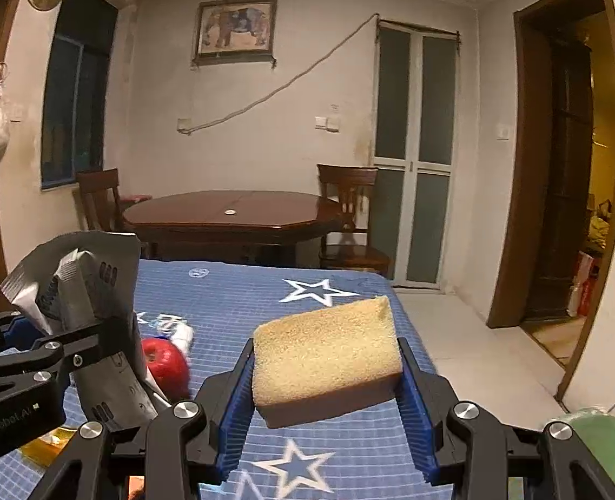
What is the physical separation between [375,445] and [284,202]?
5.167 feet

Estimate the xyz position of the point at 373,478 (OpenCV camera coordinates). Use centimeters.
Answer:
(5.7, 20.5, 24.4)

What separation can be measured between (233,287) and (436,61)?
237.4cm

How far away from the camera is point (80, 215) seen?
1.772 m

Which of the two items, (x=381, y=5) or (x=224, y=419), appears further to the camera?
(x=381, y=5)

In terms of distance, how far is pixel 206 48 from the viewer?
6.656 feet

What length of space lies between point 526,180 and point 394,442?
197.6 centimetres

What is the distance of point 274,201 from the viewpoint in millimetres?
1808

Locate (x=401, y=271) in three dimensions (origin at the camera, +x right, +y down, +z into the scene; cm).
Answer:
(75.2, 17.0, 258.9)

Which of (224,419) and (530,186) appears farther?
(530,186)

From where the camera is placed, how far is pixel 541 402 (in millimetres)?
1200

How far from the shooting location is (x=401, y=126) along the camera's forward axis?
89.11 inches

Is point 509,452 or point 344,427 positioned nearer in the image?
point 509,452

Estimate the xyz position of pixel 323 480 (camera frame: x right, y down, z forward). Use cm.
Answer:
(1.1, 20.4, 24.4)

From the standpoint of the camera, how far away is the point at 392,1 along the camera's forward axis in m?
1.940

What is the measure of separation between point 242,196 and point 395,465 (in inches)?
71.84

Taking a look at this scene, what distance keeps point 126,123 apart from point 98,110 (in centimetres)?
26.6

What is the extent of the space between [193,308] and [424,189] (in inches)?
86.35

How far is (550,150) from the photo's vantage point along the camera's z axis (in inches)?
65.59

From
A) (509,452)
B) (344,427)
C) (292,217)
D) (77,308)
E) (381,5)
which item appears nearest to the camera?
(509,452)

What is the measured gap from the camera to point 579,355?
3.521 feet

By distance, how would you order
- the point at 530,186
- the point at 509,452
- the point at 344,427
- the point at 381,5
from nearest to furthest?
the point at 509,452 → the point at 344,427 → the point at 530,186 → the point at 381,5

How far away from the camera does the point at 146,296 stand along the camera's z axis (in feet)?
2.003
